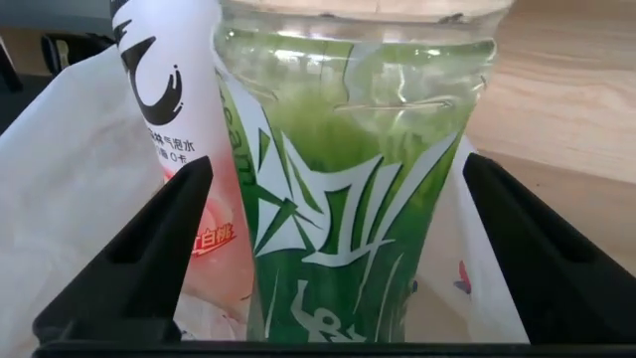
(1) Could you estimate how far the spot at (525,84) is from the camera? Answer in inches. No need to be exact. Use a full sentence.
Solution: The estimated depth of the spot at (525,84) from the camera is 13 inches.
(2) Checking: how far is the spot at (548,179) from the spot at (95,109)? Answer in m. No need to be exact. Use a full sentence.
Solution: The distance from the spot at (548,179) to the spot at (95,109) is 0.38 metres.
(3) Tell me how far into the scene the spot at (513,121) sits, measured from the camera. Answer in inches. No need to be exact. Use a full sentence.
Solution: Relative to the camera, the spot at (513,121) sits at a depth of 14 inches.
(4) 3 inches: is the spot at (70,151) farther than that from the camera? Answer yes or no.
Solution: Yes.
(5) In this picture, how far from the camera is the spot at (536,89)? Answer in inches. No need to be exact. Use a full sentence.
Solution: Looking through the camera, the spot at (536,89) is about 13 inches away.
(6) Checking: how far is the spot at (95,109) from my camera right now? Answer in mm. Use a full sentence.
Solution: The spot at (95,109) sits 175 millimetres from the camera.
